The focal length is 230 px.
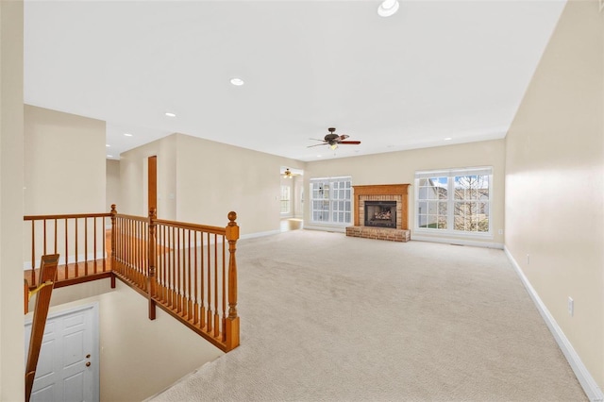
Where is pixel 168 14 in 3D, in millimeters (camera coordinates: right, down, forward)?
(-1087, -1518, 1902)

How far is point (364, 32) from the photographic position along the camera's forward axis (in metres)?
2.09

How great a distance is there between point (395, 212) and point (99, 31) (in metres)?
7.14

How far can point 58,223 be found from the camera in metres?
3.94

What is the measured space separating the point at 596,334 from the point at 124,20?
4.04 m

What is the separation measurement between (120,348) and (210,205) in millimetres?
3298

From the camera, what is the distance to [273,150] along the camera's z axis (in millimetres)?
7281

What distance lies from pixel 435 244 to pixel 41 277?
6.97 meters

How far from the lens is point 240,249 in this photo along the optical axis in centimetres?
554

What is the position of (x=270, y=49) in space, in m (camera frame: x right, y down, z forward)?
(-0.32, -1.51, 2.33)

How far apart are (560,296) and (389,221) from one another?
532 cm

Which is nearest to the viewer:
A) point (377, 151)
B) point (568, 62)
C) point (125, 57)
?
point (568, 62)

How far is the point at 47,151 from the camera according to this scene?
390cm

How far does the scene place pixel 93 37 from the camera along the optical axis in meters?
2.16

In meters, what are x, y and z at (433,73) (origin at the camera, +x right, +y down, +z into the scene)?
(1.55, -1.50, 2.75)

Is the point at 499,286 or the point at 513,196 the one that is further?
the point at 513,196

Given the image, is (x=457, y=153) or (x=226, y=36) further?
(x=457, y=153)

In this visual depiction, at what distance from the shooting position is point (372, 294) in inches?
117

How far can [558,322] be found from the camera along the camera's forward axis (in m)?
2.03

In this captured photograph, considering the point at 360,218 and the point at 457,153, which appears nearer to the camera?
the point at 457,153

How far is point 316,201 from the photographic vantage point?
30.1ft

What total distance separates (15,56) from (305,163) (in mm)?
8689

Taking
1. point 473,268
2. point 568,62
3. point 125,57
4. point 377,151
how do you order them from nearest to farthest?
1. point 568,62
2. point 125,57
3. point 473,268
4. point 377,151
